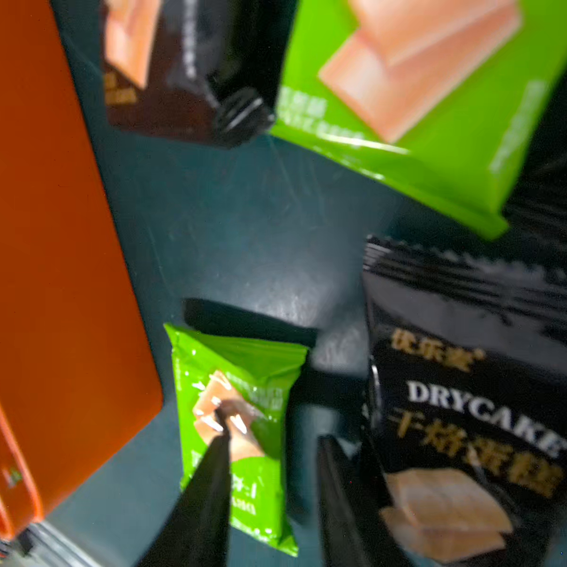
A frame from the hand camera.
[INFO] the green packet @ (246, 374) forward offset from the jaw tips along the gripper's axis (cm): 0.9
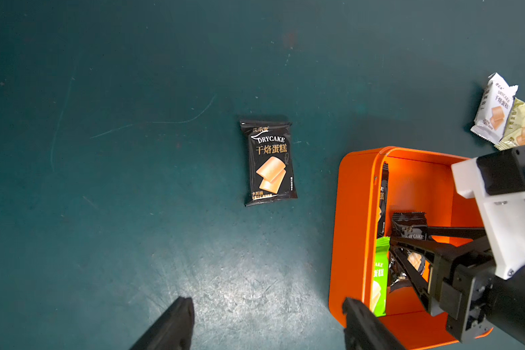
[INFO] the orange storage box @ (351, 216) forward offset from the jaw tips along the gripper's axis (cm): 12.5
